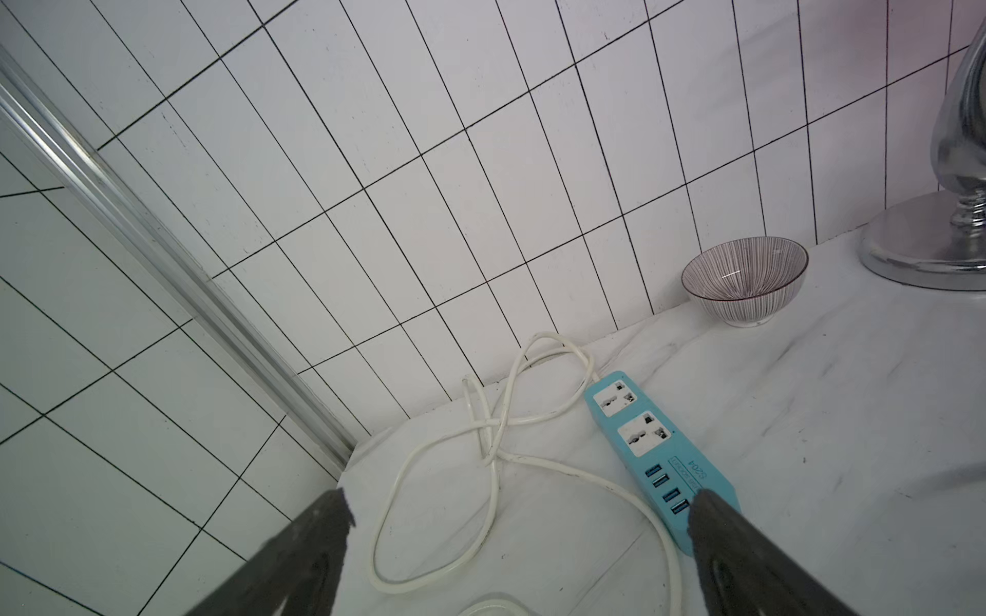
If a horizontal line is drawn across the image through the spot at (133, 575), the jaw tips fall above it.
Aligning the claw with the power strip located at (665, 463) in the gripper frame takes 11.4 centimeters to the right and 12.1 centimeters down.
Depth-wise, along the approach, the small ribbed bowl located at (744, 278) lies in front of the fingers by 29.6 centimeters.
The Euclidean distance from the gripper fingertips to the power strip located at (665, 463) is 20.3 centimeters.
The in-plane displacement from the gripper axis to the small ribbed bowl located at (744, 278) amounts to 26.1 centimeters to the right and 5.7 centimeters down.
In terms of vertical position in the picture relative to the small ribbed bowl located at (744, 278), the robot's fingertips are further down.
